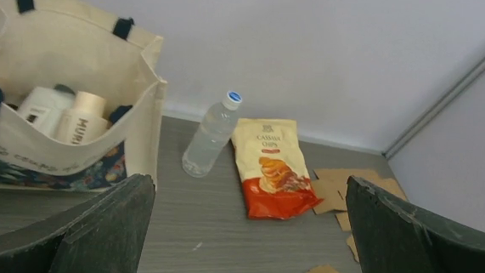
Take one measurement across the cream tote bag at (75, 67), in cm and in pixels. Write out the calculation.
True span ≈ 31.1 cm
Endpoints: (75, 0), (75, 190)
Span in the image = 190 − 0 = 190 px
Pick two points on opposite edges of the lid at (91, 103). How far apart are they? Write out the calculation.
True span ≈ 4.9 cm
Endpoints: (75, 98), (104, 108)
Span in the image = √((104 − 75)² + (108 − 98)²) = 31 px
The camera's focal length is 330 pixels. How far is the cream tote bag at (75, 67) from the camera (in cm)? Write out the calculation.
Depth = focal length × true span ÷ span in the image = 330 × 31.1 ÷ 190 = 54.0 cm
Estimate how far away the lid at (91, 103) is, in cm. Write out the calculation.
Depth = focal length × true span ÷ span in the image = 330 × 4.9 ÷ 31 = 52.2 cm
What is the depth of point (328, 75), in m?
0.841
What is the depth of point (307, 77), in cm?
83.4
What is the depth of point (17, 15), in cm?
48.4
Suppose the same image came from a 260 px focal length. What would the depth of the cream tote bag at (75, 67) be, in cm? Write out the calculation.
Depth = focal length × true span ÷ span in the image = 260 × 31.1 ÷ 190 = 42.6 cm
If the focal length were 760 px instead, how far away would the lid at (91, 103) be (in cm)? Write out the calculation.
Depth = focal length × true span ÷ span in the image = 760 × 4.9 ÷ 31 = 120.1 cm
